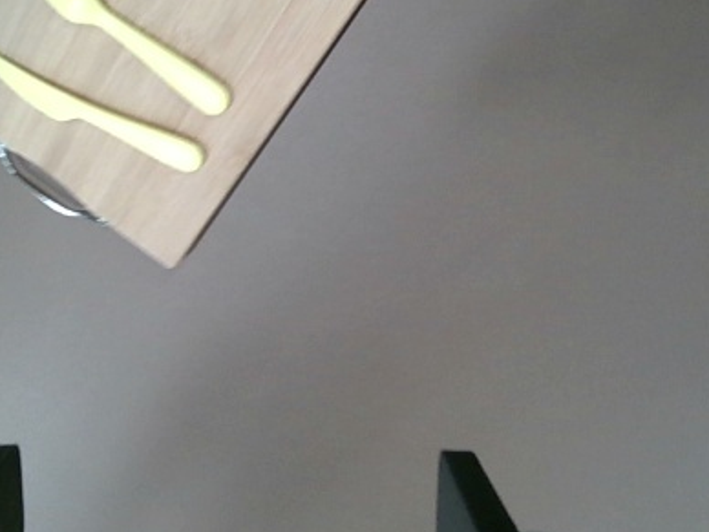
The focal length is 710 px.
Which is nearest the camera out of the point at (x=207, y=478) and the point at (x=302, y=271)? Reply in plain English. The point at (x=302, y=271) is the nearer one.
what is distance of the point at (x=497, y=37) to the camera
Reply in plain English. 43.1 cm, roughly.
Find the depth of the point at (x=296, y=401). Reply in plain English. The depth is 57.9 cm.
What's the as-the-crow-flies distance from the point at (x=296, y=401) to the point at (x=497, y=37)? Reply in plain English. 31.8 cm or so.
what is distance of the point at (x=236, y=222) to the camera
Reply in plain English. 51.4 cm, roughly.
